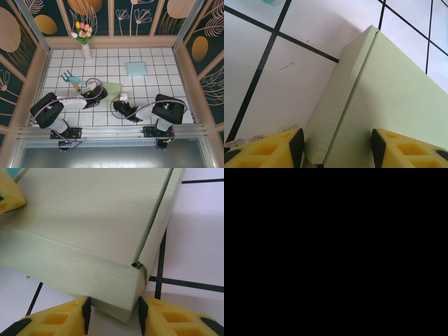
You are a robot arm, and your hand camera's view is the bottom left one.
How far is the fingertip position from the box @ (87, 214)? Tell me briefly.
Looks like 0.066 meters.
